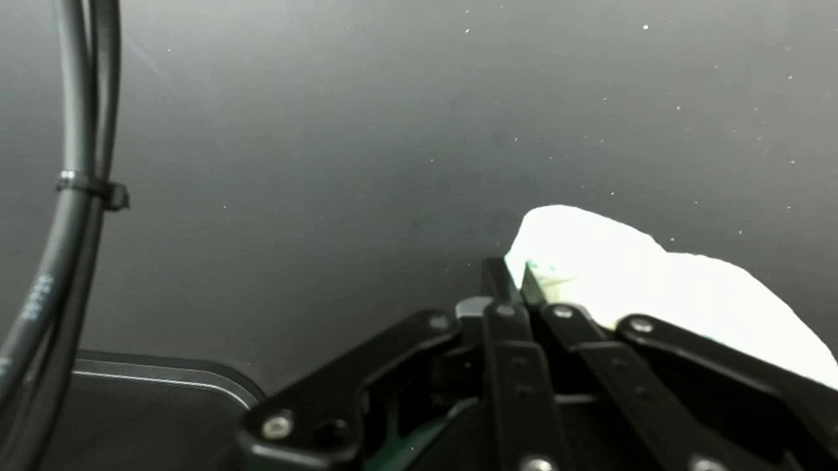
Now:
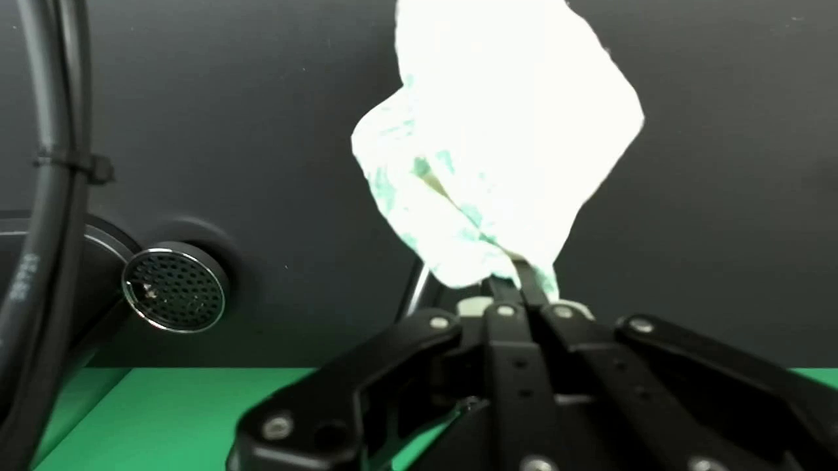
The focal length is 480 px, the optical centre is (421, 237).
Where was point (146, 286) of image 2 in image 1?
hidden
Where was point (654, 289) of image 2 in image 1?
out of view
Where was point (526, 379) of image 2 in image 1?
on the gripper
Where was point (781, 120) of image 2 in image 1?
out of view
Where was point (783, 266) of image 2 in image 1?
out of view
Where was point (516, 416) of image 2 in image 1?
on the gripper
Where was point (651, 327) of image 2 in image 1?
on the gripper
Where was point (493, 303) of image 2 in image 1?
on the gripper
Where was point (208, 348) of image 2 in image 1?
out of view
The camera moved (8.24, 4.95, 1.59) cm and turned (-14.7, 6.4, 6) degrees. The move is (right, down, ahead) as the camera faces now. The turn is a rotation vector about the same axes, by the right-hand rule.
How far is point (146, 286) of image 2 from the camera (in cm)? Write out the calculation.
Same point in image 1: hidden, so can't triangulate
Depth ≈ 42.8 cm
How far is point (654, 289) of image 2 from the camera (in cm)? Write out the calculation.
Same point in image 1: out of view, so can't triangulate
Depth ≈ 45.8 cm
